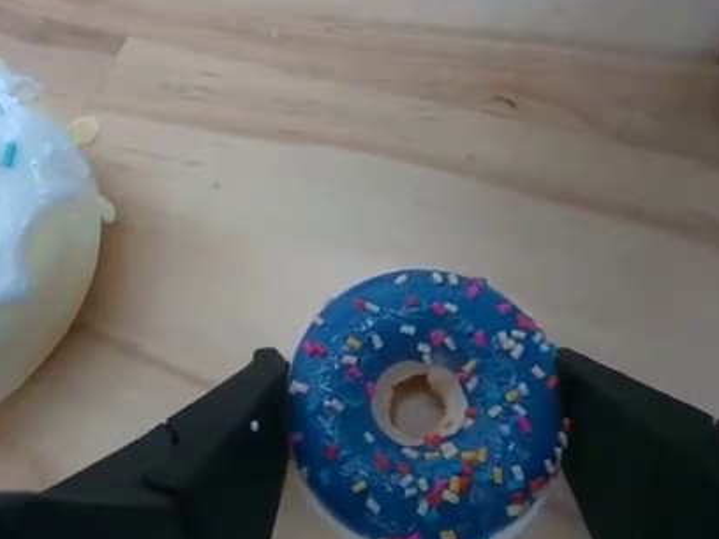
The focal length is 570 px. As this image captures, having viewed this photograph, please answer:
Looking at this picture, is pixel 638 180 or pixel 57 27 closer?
pixel 638 180

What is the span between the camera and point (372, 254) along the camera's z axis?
0.114m

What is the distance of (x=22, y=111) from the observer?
0.096 metres

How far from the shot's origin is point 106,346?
0.369 feet

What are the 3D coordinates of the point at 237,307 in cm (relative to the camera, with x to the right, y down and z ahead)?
(-2.4, 0.7, 11.3)

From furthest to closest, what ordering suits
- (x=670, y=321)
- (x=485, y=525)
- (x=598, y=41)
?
(x=598, y=41), (x=670, y=321), (x=485, y=525)

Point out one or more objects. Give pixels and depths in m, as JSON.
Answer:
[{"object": "small blue sprinkled donut", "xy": [425, 409], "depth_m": 0.101}]

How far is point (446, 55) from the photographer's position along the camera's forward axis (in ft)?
0.421

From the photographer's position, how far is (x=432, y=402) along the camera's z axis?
0.332ft

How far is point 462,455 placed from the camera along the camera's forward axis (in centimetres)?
8.5

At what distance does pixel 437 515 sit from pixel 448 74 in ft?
0.297

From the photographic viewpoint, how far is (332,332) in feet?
0.308

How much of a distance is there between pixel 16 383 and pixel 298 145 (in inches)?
2.78

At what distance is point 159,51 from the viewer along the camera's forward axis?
0.445 feet

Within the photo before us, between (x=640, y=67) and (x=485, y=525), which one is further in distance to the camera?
(x=640, y=67)

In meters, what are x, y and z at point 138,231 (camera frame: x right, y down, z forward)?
(-0.046, -0.008, 0.120)

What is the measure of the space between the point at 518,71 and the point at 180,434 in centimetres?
10.1

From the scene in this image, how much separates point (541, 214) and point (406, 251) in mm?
28
